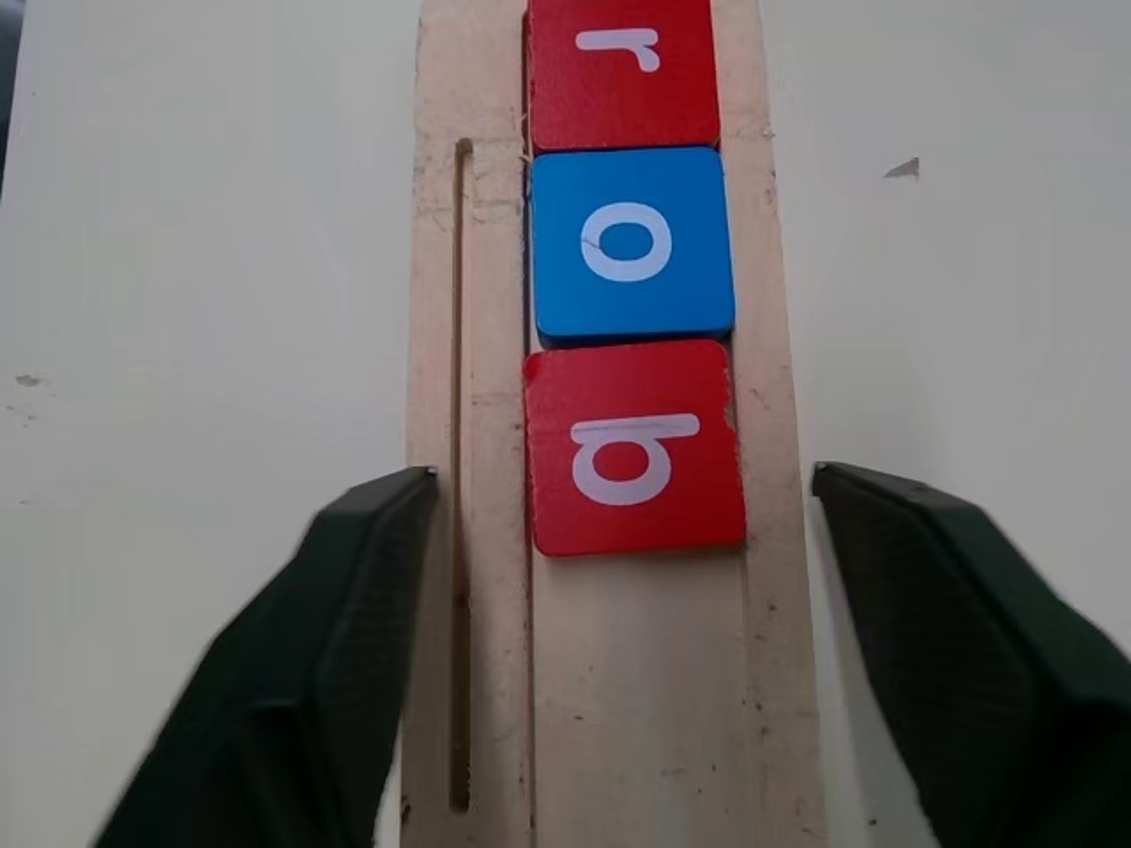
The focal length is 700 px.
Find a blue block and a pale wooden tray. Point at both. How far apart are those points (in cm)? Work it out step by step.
Blue block: at (630, 237), depth ≈ 10.3 cm
Pale wooden tray: at (622, 702), depth ≈ 9.5 cm
Offset in the image plane ≈ 6.6 cm
Depth offset = 10.3 - 9.5 = 0.8 cm
Total distance = sqrt(offset in the image plane^2 + depth offset^2) = sqrt(6.6^2 + 0.8^2) = 6.6 cm
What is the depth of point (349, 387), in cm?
12.1
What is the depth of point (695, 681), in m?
0.095
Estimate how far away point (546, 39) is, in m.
0.110
